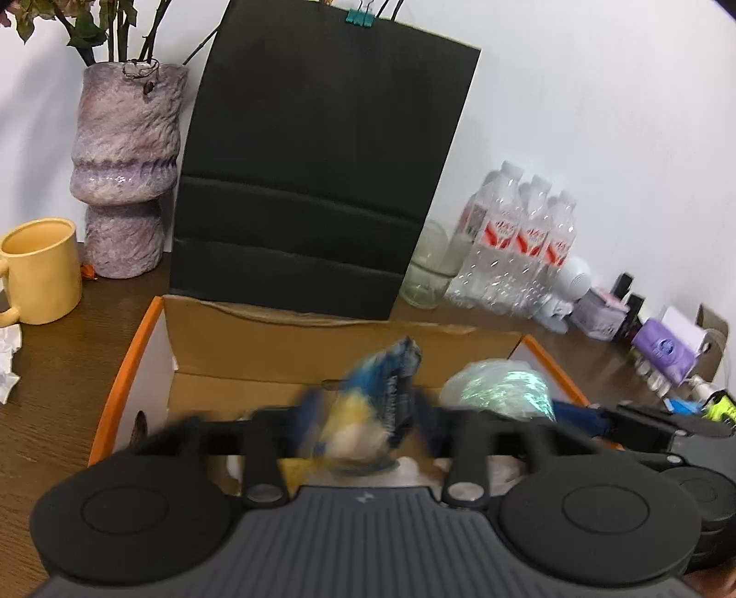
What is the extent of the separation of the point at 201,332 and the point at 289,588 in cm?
22.6

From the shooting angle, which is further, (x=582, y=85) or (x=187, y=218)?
(x=582, y=85)

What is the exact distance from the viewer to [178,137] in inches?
11.94

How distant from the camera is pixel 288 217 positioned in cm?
32.6

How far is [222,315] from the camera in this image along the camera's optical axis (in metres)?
0.229

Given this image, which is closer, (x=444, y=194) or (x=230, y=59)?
(x=230, y=59)

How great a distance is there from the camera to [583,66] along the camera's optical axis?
0.368 m

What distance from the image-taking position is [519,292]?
1.733 ft

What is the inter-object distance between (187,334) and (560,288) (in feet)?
1.830

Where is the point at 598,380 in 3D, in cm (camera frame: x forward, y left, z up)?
(44.2, -36.3, -11.3)

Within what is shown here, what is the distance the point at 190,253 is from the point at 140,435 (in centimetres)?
21.3

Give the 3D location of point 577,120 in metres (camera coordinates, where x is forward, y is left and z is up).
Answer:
(0.421, -0.343, 0.305)

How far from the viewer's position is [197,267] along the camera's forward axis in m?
0.326

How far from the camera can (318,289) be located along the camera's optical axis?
0.371 m

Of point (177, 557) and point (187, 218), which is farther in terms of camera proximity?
point (187, 218)

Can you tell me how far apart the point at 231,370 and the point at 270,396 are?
1.47 inches

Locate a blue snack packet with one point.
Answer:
(382, 391)

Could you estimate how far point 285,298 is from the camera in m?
0.367
